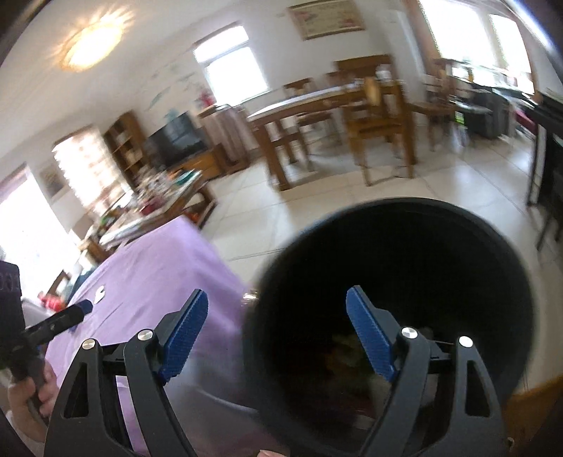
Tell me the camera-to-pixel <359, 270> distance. 0.25 meters
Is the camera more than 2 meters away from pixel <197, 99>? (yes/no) Yes
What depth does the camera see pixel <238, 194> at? 2.36 meters
